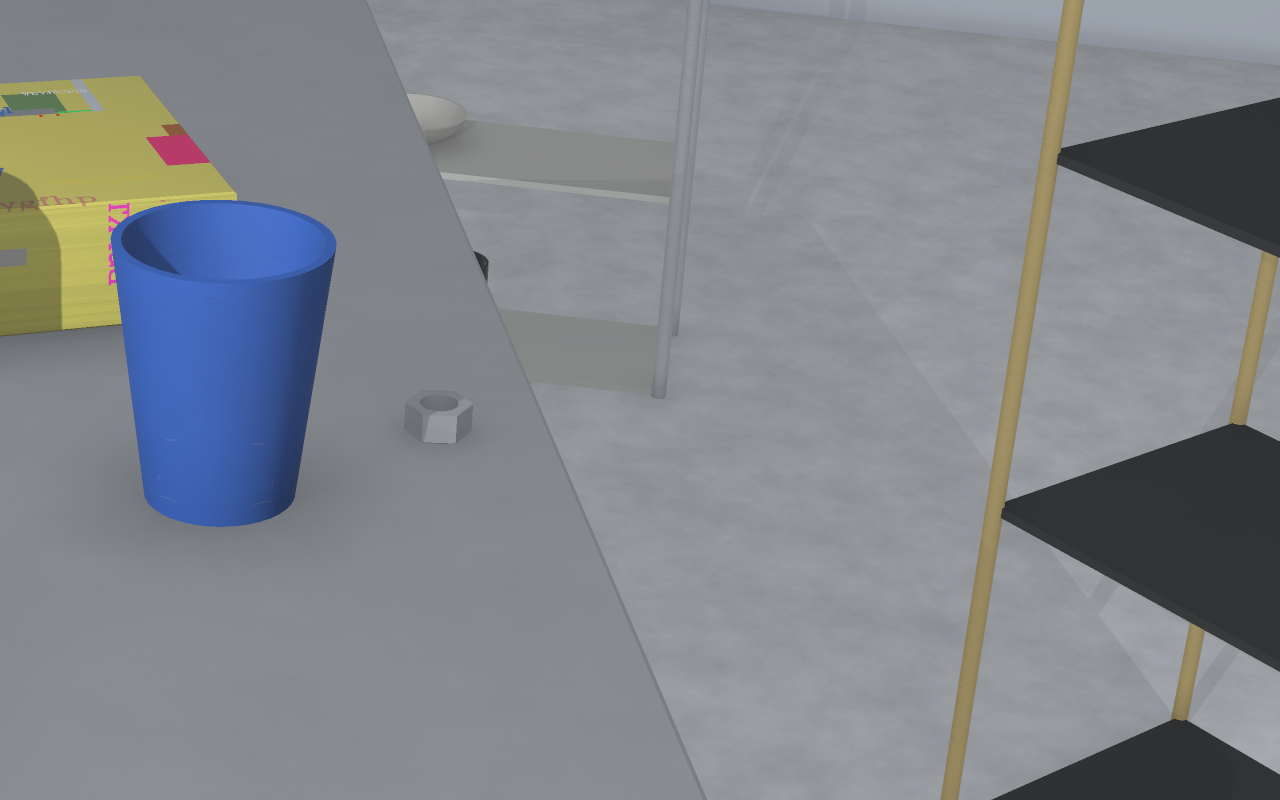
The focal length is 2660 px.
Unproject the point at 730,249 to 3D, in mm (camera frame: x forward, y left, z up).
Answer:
(3117, -106, 176)

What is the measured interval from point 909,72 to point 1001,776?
1838mm

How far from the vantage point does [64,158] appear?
0.940m

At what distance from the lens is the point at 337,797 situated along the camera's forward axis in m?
0.679

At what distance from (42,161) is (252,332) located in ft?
0.663

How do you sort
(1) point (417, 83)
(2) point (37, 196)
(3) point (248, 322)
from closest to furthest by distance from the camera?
(3) point (248, 322) < (2) point (37, 196) < (1) point (417, 83)

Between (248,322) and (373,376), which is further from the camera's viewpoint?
(373,376)

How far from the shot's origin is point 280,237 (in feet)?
2.680

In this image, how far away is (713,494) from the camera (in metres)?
2.539

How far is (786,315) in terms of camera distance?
2.951 metres

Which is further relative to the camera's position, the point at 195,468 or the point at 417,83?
the point at 417,83

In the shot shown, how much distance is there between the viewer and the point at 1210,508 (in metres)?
1.961

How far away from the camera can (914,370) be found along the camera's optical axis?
9.329 feet

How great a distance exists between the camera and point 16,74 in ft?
3.818

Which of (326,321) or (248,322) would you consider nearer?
(248,322)

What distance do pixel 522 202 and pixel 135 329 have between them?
7.974 ft

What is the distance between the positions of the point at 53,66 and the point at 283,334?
448 millimetres

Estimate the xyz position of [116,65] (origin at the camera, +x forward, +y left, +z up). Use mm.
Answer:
(1186, 233, 149)

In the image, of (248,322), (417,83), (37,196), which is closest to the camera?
(248,322)

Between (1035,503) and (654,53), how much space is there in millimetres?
1937

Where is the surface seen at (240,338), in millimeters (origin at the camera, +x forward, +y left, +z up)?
(771, 116, 18)

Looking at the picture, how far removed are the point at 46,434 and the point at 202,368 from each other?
10.0 cm

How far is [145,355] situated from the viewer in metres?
0.781
